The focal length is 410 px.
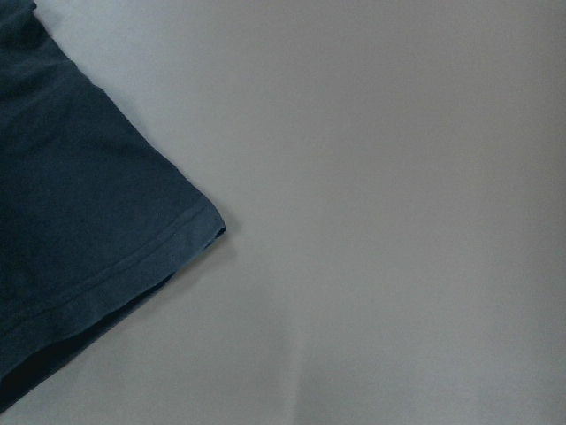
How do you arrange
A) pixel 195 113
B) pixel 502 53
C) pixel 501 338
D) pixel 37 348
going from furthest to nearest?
pixel 502 53, pixel 195 113, pixel 501 338, pixel 37 348

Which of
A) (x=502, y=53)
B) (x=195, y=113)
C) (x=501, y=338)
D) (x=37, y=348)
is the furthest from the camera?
(x=502, y=53)

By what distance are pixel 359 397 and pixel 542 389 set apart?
10.5 cm

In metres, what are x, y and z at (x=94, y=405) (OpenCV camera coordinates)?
(-0.093, 0.095, 0.200)

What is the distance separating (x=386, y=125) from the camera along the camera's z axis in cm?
27.7

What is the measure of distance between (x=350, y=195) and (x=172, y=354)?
0.138 m

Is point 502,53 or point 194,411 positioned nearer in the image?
point 194,411

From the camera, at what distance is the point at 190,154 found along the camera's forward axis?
0.254m

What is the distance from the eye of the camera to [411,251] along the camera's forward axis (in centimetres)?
24.7

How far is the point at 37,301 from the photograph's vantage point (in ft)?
0.683

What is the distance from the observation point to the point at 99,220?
23.0cm

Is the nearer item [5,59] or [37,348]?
[37,348]

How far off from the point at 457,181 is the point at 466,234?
36mm

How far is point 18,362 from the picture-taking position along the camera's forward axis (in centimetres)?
19.3

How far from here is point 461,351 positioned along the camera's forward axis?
9.00 inches

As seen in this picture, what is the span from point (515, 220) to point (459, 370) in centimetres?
10.3

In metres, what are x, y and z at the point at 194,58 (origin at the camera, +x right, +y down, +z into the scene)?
(-0.061, -0.104, 0.279)

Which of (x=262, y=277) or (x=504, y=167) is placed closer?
(x=262, y=277)

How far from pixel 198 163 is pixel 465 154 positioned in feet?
0.580

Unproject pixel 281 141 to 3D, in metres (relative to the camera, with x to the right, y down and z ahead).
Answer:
(-0.002, -0.045, 0.264)

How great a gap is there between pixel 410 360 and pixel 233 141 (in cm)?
16.6

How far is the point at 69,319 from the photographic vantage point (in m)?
0.207

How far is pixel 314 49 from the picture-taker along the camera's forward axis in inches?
11.55
